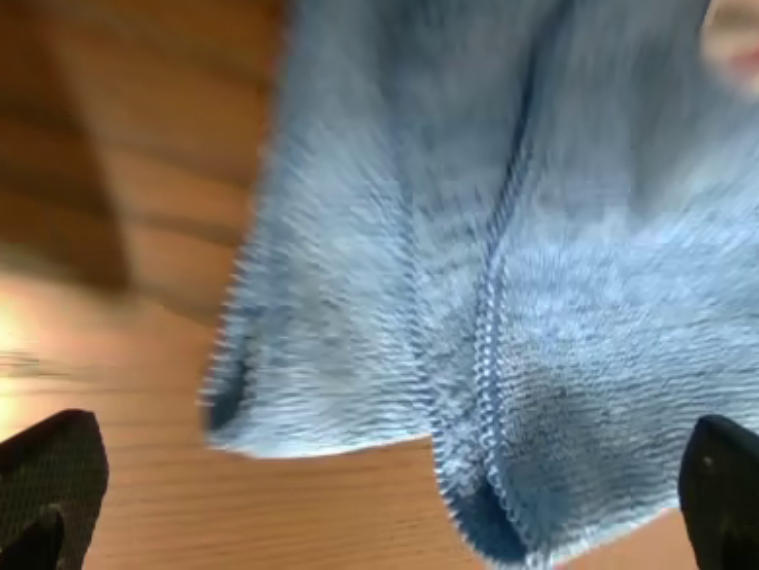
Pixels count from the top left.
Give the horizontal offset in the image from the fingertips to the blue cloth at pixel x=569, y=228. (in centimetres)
Right: 3.6 centimetres.
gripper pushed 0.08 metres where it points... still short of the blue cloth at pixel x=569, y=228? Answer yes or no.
No.
